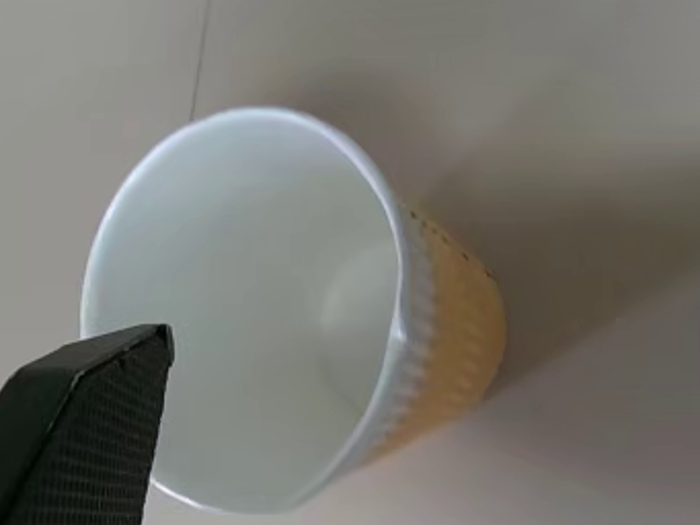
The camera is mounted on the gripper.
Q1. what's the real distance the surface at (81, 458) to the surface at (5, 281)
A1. Looks like 265 mm.

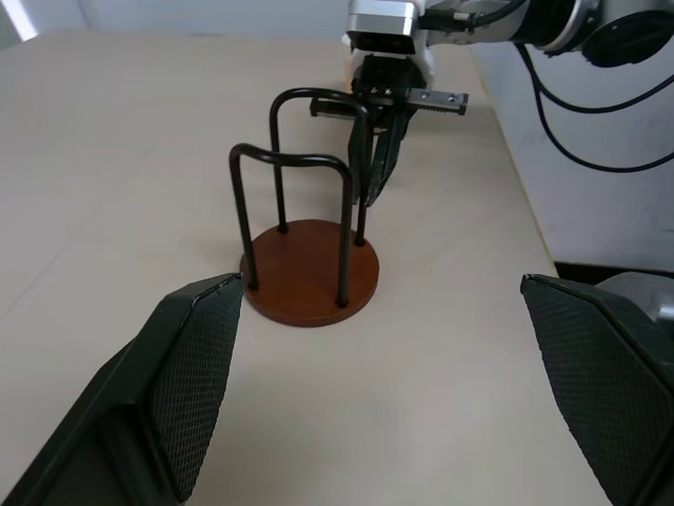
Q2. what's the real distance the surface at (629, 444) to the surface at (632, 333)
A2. Looks like 18 mm.

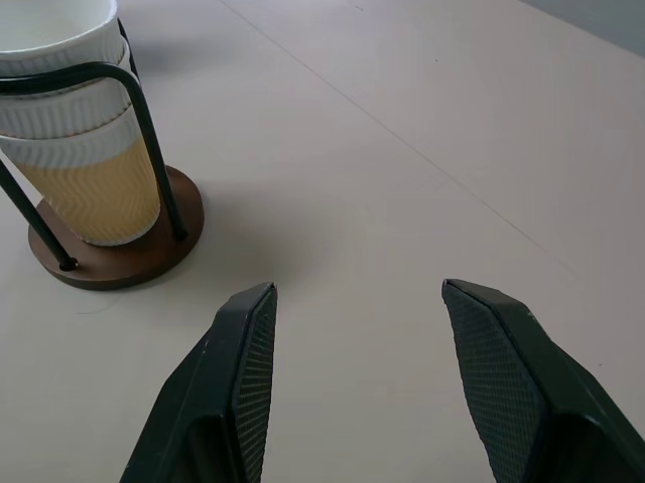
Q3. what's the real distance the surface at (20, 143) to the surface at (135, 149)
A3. Looks like 49 mm.

